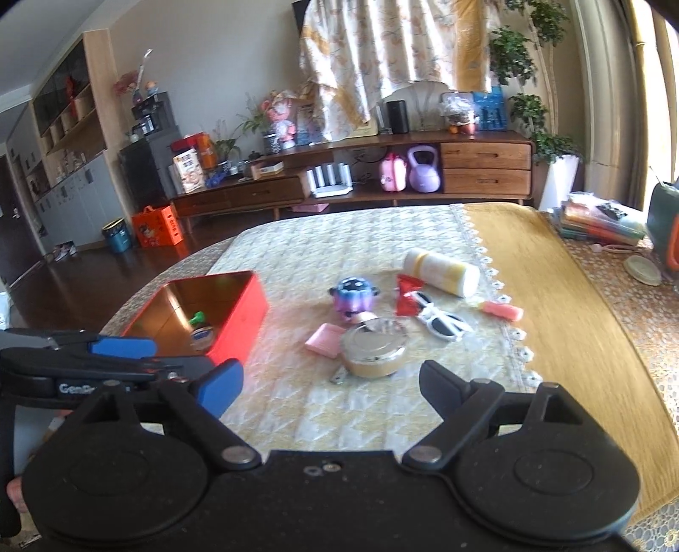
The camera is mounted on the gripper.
How far back from the lens is point [90, 261]?

around 2.62 m

Which lies at a shorter distance from the camera: point [472, 162] or point [296, 179]?

point [472, 162]

From the camera, how far is point [133, 285]?

around 1.88 m

Answer this for the image: point [391, 38] closer to the camera than point [250, 53]? True or false?

true

What depth does the camera see point [368, 85] at?

around 1.56 m

